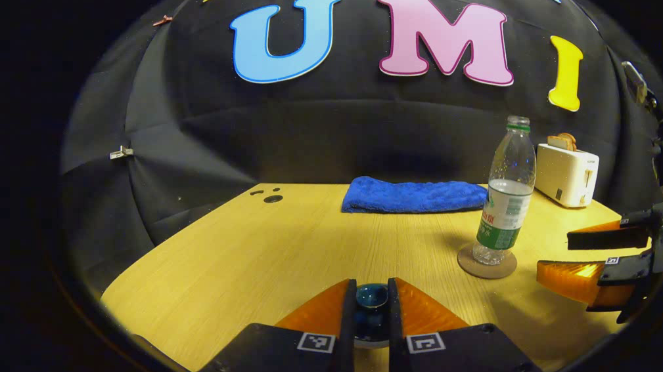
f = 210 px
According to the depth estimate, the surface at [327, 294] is 12.0 centimetres from the camera.
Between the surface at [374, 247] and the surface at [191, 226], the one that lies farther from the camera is the surface at [191, 226].
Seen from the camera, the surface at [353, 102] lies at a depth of 47.2 centimetres.
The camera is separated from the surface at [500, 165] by 17.3 centimetres.
